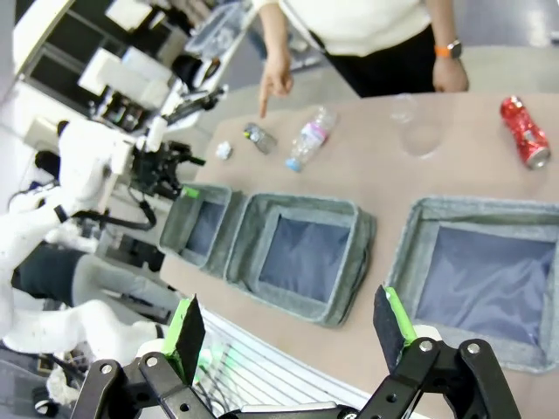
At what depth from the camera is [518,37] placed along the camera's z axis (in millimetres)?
1215

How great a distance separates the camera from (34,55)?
439.0 cm

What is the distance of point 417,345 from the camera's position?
0.095 metres

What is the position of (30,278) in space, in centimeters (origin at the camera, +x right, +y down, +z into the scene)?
(-154.5, 39.2, 153.6)

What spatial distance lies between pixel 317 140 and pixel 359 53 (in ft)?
0.846

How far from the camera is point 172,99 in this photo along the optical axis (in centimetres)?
202.2

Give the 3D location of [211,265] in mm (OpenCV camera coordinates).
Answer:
(-162, 121, 761)

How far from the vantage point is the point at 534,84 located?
112.9 centimetres

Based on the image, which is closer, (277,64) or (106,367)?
(106,367)

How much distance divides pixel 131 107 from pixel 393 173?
17.411 ft

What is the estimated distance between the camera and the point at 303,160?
0.762m

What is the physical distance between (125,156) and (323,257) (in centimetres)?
46.3

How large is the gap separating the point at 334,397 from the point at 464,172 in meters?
0.550

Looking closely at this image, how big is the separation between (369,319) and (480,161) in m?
0.345

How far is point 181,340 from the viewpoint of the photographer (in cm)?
11.2

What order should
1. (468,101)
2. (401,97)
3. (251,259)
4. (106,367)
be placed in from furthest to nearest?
(251,259), (401,97), (468,101), (106,367)

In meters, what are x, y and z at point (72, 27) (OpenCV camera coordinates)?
(-4.145, -3.801, 4.668)

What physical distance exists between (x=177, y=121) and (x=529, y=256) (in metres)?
1.835

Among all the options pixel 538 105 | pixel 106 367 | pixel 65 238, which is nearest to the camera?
pixel 106 367

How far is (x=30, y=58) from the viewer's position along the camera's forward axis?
4348 mm

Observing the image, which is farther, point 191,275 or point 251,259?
point 191,275

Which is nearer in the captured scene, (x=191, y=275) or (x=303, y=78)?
(x=191, y=275)

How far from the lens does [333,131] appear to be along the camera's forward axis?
2.447ft
